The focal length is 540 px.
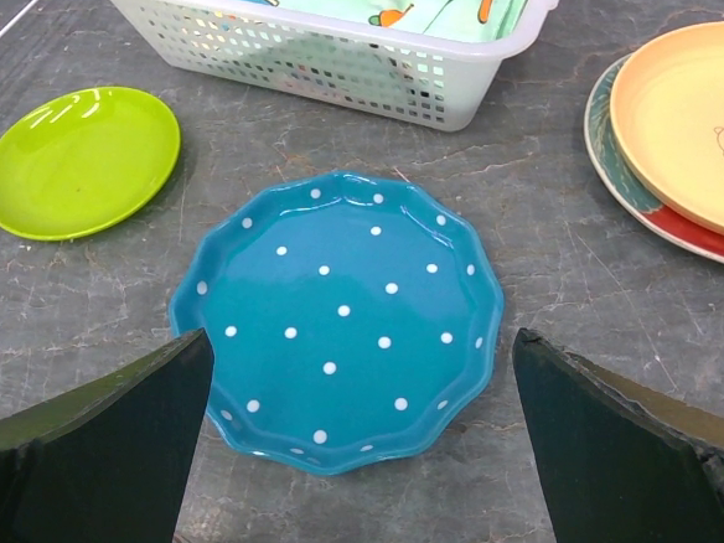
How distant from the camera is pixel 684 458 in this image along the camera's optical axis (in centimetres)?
6.9

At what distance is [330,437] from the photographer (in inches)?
11.48

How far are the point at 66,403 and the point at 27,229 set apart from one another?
1.129 feet

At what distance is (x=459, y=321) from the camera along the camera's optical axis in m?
0.320

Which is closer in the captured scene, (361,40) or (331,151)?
(361,40)

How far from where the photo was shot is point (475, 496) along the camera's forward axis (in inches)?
10.99

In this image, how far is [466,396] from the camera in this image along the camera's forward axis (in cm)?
28.2

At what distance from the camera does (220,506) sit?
286 mm

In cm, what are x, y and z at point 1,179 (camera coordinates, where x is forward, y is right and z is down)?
(40.4, -27.1, -7.0)

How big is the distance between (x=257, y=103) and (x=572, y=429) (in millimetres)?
401

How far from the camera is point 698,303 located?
327 millimetres

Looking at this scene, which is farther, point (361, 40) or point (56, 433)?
point (361, 40)

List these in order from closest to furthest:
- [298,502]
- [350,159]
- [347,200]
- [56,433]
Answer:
[56,433]
[298,502]
[347,200]
[350,159]

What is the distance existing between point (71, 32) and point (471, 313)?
0.470 meters

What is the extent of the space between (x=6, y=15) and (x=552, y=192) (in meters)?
0.553

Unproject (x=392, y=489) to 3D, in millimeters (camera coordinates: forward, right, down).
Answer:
(284, 16, 117)

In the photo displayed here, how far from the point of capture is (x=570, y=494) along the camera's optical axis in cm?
10.7

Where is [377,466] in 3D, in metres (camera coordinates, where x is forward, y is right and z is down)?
(0.291, 0.009, 0.107)

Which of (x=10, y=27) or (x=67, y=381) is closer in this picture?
(x=67, y=381)

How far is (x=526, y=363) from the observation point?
0.137 metres

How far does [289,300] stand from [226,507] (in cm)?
12.3

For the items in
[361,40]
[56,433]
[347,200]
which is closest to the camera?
[56,433]

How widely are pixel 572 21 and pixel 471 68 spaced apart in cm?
21.2
